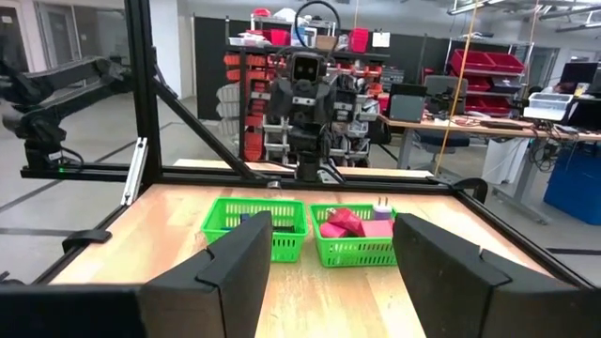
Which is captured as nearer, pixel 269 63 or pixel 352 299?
pixel 352 299

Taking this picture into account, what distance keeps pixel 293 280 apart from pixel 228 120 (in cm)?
251.7

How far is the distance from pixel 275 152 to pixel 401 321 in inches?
77.84

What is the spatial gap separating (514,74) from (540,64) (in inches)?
26.35

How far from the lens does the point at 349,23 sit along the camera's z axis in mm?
4662

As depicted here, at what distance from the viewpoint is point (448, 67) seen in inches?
186.55

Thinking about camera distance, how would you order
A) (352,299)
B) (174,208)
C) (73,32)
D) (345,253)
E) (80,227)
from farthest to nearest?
(73,32), (80,227), (174,208), (345,253), (352,299)

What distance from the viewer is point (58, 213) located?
2.082 meters

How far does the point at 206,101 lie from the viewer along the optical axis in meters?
4.363

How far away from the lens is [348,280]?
429 millimetres

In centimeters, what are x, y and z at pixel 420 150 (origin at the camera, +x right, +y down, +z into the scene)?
(137.8, -23.4, 352.8)

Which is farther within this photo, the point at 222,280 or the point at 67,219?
the point at 67,219

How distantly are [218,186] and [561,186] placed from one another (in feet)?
10.810

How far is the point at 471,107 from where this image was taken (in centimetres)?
413.1

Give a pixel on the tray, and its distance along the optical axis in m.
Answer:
(281,246), 0.439 m

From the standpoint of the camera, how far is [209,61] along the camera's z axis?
4132 millimetres

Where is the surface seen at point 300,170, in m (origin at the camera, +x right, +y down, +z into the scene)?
(-0.005, -0.001, 0.724)

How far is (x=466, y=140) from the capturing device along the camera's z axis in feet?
9.384
